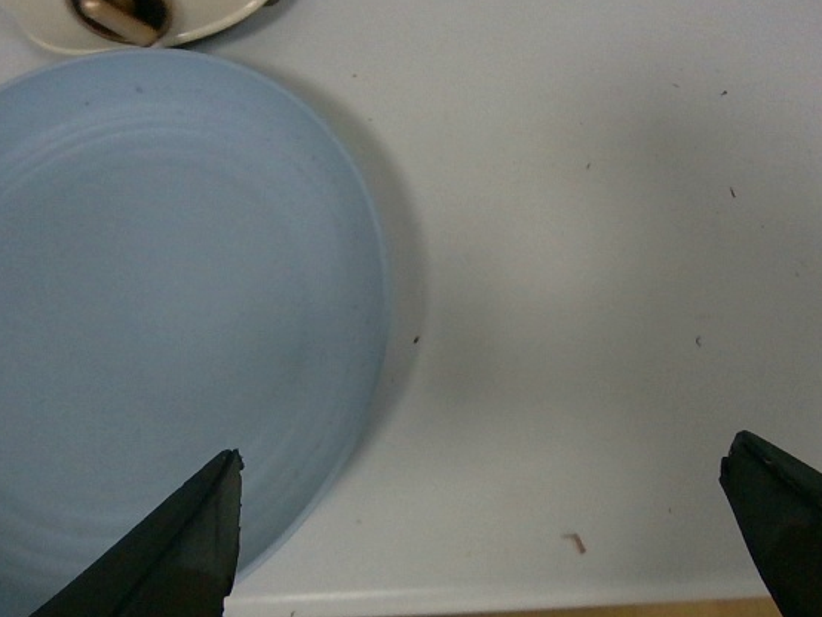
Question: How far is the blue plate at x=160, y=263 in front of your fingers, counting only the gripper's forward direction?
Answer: 148 mm

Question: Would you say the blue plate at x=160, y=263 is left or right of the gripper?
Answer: left

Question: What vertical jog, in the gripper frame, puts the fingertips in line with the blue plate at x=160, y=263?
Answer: 32 mm down

